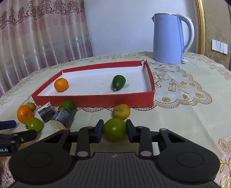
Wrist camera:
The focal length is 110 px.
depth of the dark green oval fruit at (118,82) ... 251 millimeters
